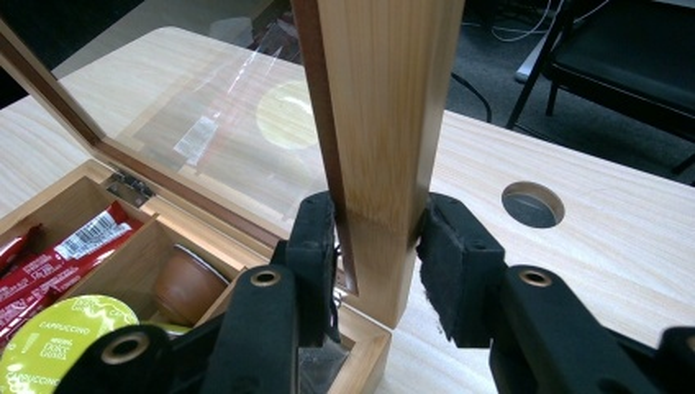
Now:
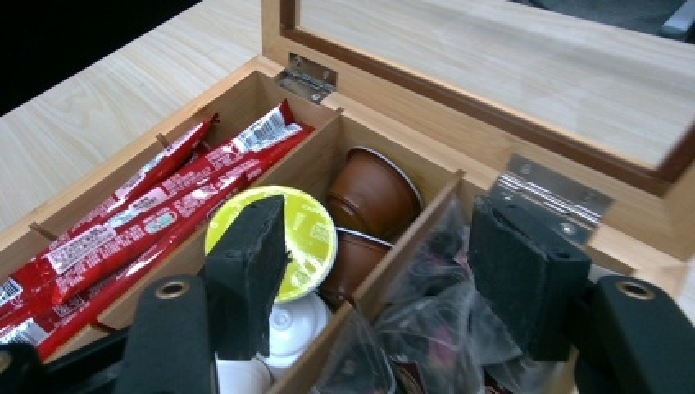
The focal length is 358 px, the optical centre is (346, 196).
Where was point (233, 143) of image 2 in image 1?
[56, 251]
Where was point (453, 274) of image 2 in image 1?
hidden
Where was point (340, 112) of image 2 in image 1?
[155, 217]
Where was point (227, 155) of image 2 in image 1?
[47, 264]
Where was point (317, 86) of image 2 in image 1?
[140, 189]
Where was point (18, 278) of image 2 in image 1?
out of view
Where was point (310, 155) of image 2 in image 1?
[128, 258]
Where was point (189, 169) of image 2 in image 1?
[4, 284]
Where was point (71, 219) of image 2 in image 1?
out of view
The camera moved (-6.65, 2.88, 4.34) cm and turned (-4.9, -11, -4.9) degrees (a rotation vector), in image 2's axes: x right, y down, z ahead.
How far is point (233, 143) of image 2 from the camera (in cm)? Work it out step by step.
Match in image 1: (56, 251)
Lens distortion: small
With the camera's turn undone = (56, 251) rotated by (4.9, 11, 4.9) degrees = (155, 196)
Parallax in x = 155 - 233 = -78 px
Pixels from centre = 155 - 346 = -191 px
Depth = (focal length * move right - pixels from centre * move ahead) / parallax = (358 * (-6.65) - (-191) * 4.34) / (-78) = (-2380.7 - (-828.94)) / (-78) = -1551.76 / (-78) = 19.9 cm
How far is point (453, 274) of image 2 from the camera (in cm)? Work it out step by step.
Match in image 1: hidden, so can't triangulate
Depth by eye ≈ 14.3 cm
